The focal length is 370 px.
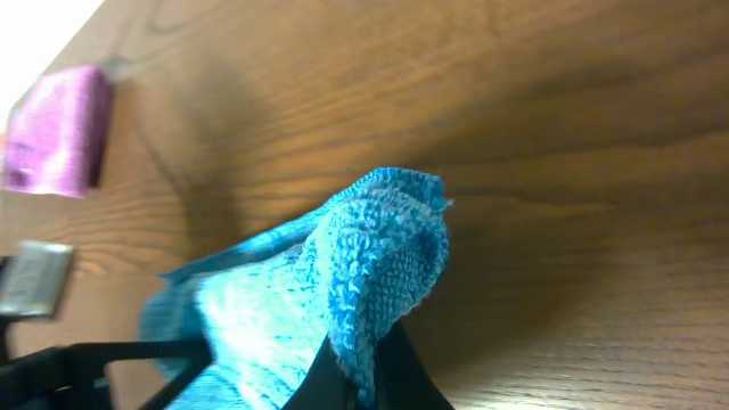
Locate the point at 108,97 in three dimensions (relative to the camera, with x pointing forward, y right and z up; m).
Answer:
(0.417, -0.288, 0.121)

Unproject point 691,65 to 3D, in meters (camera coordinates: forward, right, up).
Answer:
(0.124, 0.112, 0.047)

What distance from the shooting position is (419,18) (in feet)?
0.618

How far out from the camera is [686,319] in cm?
12.1

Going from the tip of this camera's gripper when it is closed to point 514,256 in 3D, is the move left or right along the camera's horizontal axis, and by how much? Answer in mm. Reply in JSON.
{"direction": "right", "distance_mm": 64}

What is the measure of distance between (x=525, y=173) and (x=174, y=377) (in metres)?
0.248

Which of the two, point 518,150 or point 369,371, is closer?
point 369,371

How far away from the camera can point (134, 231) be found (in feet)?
1.175

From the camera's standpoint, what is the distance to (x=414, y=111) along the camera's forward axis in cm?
18.6

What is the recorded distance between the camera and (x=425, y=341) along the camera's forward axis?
6.83 inches

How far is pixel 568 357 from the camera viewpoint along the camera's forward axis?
13.9cm

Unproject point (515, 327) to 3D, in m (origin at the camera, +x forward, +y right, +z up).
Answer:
(0.151, 0.063, -0.051)

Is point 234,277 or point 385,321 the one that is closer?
point 385,321

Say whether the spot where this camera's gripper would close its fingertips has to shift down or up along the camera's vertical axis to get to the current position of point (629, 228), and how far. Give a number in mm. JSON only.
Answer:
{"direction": "up", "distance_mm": 26}

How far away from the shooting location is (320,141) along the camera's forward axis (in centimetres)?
22.2

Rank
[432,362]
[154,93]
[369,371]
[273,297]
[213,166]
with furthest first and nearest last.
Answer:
[154,93] → [213,166] → [273,297] → [432,362] → [369,371]

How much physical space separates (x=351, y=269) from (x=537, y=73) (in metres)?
0.125

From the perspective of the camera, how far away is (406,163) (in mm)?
186

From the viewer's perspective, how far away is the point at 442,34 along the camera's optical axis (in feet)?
0.591

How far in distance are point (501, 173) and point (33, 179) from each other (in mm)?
519

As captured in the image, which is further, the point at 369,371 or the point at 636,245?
the point at 636,245

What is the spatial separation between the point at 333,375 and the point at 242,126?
23.6cm

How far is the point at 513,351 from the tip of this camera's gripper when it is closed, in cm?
8.8

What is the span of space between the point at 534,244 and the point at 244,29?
0.827ft

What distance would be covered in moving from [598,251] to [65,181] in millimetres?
489

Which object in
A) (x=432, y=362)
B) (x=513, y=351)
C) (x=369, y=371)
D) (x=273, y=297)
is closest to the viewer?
(x=369, y=371)

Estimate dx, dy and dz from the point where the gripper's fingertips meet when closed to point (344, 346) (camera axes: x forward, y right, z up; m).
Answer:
(-0.022, -0.003, 0.007)
